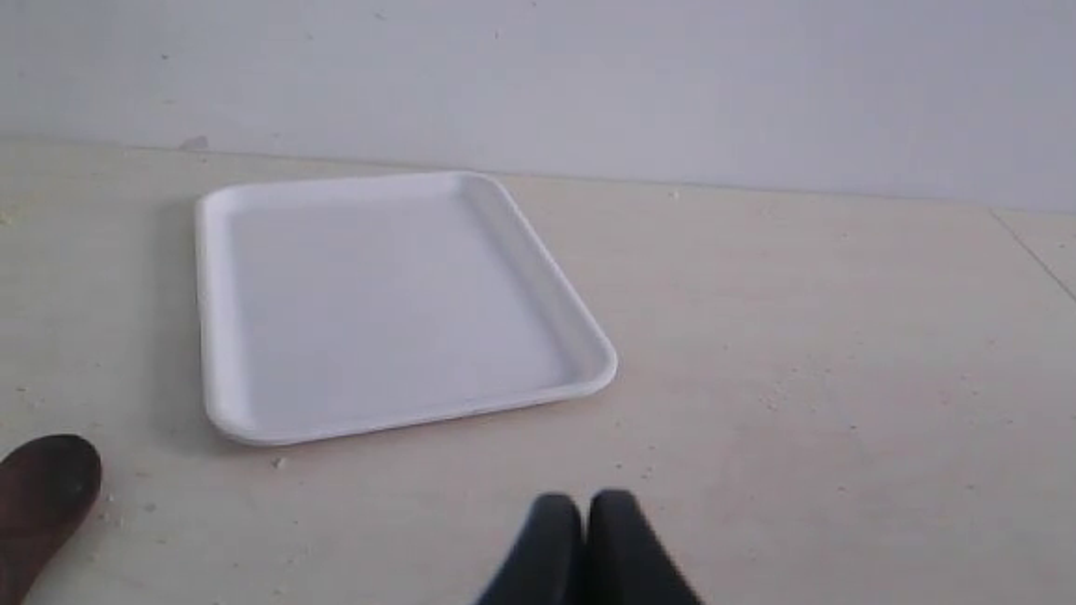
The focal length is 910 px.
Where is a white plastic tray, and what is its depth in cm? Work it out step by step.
Pixel: (395, 300)
Edges: (202, 318), (575, 294)
Apparent span = √((575 − 202)² + (318 − 294)²) = 374 px
Real span ≈ 19.7 cm
Depth = focal length × real span ÷ apparent span = 910 × 19.7 ÷ 374 = 47.9 cm
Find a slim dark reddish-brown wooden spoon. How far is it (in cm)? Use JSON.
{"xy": [51, 473], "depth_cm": 35.8}
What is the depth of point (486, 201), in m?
0.63
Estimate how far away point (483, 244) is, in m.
0.58
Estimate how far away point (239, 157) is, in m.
0.66
